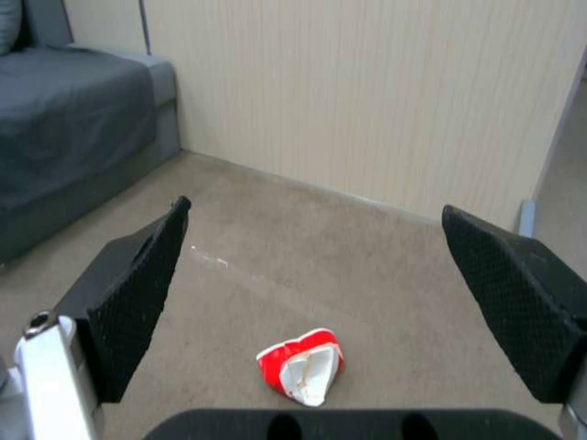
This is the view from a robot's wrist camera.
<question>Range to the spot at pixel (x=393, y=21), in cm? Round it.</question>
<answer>81 cm</answer>
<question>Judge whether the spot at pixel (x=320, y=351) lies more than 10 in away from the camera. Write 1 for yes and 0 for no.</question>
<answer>1</answer>
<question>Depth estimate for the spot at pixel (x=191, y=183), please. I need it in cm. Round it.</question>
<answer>110 cm</answer>
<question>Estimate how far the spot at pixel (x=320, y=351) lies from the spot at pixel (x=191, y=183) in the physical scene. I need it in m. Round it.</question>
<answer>0.75 m</answer>
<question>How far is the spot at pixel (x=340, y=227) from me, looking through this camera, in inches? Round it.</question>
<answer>36 in</answer>
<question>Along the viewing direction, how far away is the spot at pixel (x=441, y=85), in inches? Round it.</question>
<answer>32 in</answer>
